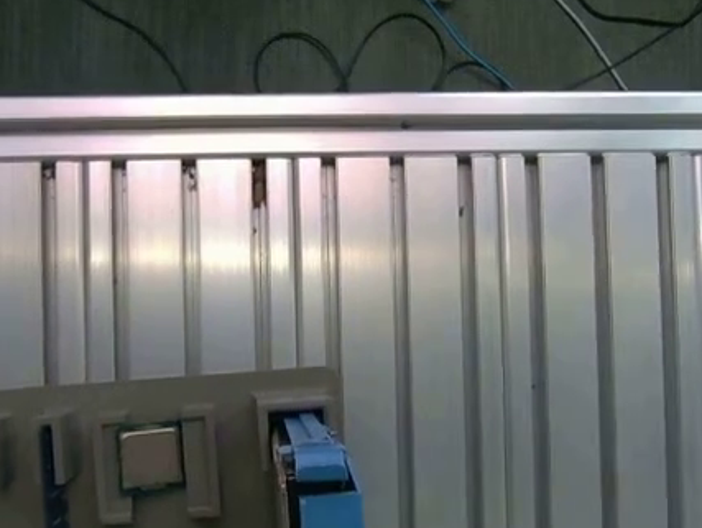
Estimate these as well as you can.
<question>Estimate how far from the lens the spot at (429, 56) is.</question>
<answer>It's about 51.5 in away.</answer>
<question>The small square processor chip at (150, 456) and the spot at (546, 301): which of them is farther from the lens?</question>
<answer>The spot at (546, 301) lies farther out.</answer>
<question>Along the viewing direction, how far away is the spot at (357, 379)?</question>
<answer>Roughly 14.7 in from the viewpoint.</answer>
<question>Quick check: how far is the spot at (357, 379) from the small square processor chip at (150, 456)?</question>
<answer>Roughly 4.8 in in a straight line.</answer>
